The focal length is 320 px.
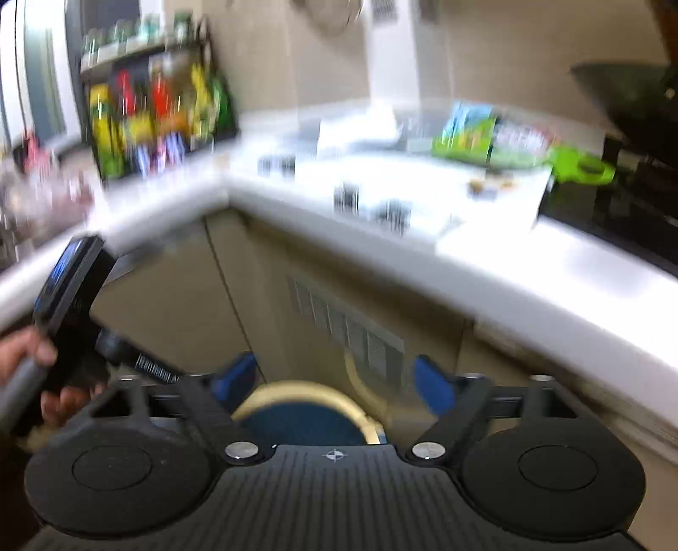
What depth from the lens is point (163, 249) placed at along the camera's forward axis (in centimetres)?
42.6

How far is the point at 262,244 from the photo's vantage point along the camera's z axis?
498mm

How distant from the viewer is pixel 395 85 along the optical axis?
62.7 centimetres

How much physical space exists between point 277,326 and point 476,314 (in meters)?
0.50

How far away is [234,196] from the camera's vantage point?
43.7cm

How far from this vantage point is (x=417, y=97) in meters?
0.61

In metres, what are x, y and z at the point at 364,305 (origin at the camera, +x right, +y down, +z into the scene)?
(0.027, 0.024, 0.344)

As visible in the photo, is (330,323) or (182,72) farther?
(182,72)

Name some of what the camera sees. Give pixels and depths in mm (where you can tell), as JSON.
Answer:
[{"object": "white countertop", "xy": [551, 263], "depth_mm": 175}, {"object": "dark wok", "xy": [627, 84]}, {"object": "green snack packet", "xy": [507, 143], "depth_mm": 292}]

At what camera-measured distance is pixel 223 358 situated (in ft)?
1.91

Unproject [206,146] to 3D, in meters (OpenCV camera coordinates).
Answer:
(-0.357, -0.368, 0.741)

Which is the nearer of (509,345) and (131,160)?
(509,345)

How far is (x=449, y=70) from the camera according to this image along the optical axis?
0.62m

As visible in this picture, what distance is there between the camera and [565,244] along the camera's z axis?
0.19 metres

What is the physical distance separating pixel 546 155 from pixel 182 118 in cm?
81.4

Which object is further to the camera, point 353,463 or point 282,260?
point 282,260

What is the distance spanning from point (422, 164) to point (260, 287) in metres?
0.37

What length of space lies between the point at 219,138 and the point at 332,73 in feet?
1.19
